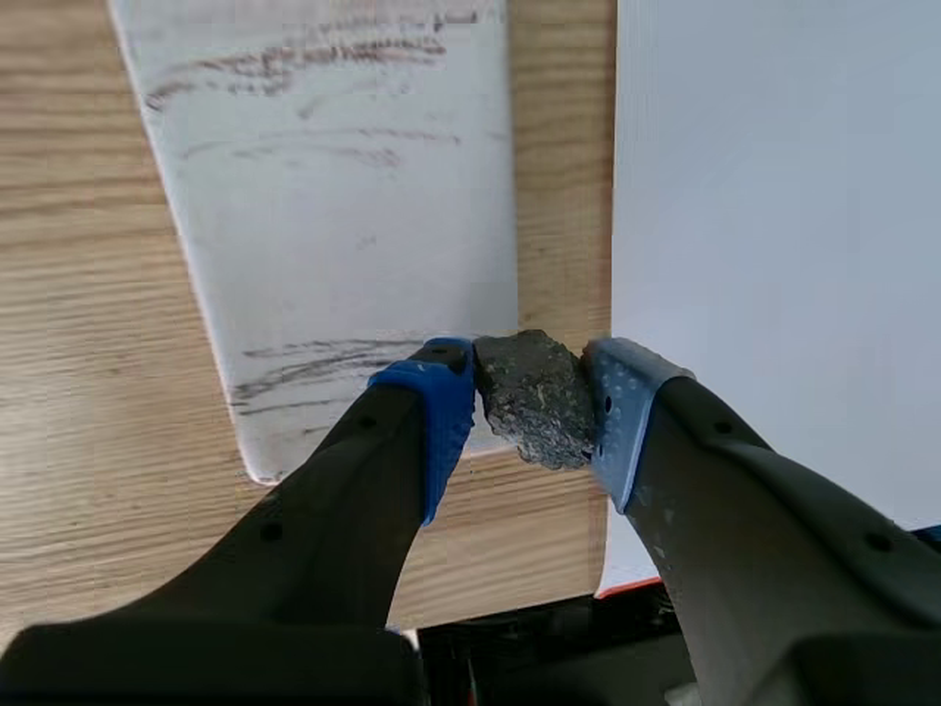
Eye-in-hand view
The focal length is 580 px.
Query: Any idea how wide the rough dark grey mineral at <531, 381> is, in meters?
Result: 0.023 meters
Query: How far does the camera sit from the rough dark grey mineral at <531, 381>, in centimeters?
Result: 12.2 centimeters
